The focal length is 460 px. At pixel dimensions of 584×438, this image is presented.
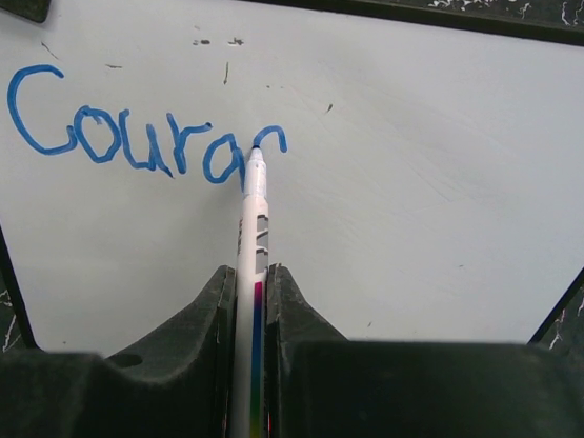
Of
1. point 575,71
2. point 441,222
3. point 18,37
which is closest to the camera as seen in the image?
point 18,37

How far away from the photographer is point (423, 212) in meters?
0.21

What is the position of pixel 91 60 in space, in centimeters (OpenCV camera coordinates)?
(-7.1, -5.6, 15.8)

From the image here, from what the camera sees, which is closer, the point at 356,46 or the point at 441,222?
the point at 356,46

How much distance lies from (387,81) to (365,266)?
0.10 m

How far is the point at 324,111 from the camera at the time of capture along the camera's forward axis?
178 mm

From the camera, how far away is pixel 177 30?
155mm

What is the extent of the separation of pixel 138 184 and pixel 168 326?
0.367ft

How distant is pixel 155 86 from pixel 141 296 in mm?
113

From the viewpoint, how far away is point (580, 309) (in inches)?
14.26

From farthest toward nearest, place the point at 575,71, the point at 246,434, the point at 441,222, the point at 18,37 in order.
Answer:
the point at 441,222 → the point at 575,71 → the point at 18,37 → the point at 246,434

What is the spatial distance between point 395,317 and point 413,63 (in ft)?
0.47

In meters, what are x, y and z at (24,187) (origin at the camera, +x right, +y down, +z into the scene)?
(-0.112, -0.013, 0.187)

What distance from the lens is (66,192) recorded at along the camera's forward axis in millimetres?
190

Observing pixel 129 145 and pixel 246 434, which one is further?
pixel 129 145

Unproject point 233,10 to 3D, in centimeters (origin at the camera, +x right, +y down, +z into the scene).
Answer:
(-2.0, -7.0, 15.3)

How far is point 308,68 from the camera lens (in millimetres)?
167

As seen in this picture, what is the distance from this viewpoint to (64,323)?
0.782 ft

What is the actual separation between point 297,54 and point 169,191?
3.07 inches

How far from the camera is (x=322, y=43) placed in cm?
16.2

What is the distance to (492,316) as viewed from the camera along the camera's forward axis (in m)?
0.26

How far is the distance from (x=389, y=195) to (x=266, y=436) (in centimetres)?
13.0

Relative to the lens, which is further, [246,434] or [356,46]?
[356,46]
